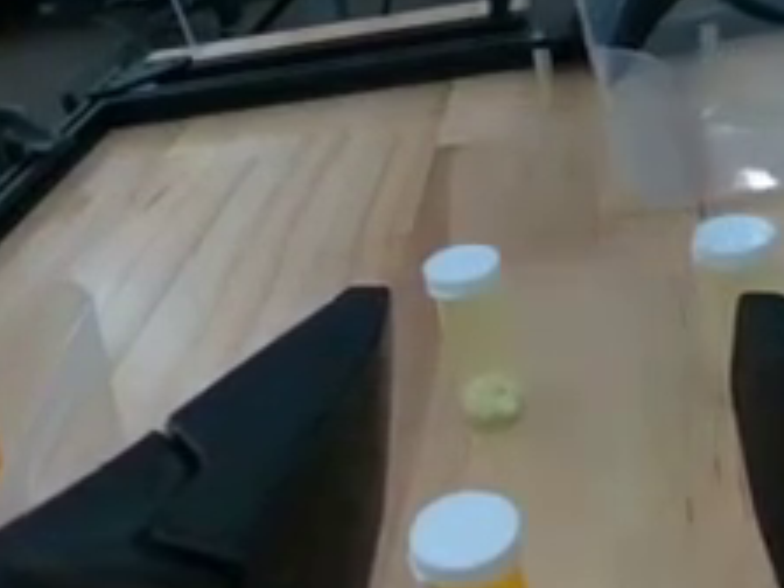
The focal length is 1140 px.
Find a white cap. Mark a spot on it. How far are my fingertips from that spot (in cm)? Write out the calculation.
Where the fingertips would meet: pixel (586, 355), depth ≈ 11.0 cm
White cap: pixel (467, 519), depth ≈ 26.9 cm
Forward = object depth - fingertip depth = 26.9 - 11.0 = 15.9 cm
Right of the fingertips ≈ -1.3 cm
Down from the fingertips ≈ 6.7 cm
Total distance = √(forward² + right² + down²) = √(15.9² + (-1.3)² + 6.7²) = 17.3 cm
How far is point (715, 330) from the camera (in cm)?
43.2
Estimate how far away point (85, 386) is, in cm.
35.4
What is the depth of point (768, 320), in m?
0.099
